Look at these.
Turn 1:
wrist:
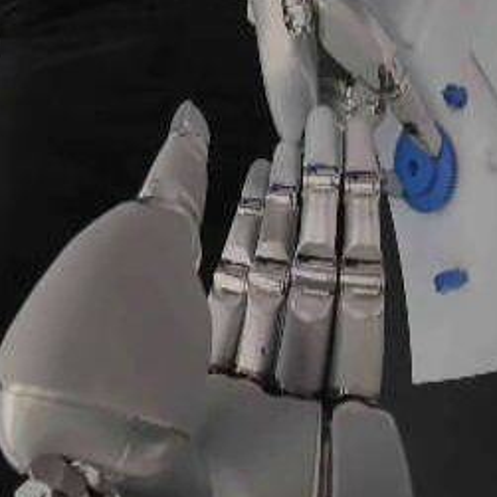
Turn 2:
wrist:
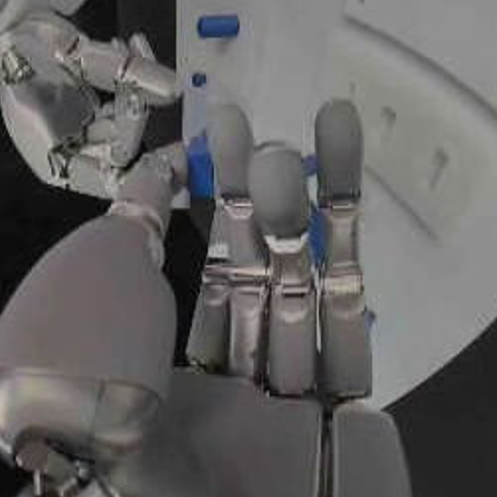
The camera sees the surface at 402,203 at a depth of 16.5 cm.
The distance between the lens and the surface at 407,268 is 17.7 cm.
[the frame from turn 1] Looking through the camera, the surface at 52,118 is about 79.0 cm away.
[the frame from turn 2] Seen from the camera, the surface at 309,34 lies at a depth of 17.1 cm.
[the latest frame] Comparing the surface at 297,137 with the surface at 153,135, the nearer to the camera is the surface at 297,137.
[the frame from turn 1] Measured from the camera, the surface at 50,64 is 88.9 cm away.
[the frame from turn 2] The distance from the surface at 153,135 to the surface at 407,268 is 49.5 cm.
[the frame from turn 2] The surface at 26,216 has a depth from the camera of 73.2 cm.
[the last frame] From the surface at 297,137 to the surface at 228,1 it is 11.7 cm.
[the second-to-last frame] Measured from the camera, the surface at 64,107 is 80.8 cm away.
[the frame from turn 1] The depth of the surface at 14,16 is 96.2 cm.
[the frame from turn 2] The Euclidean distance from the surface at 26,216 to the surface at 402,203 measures 104.2 cm.
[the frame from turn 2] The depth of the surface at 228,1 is 20.2 cm.
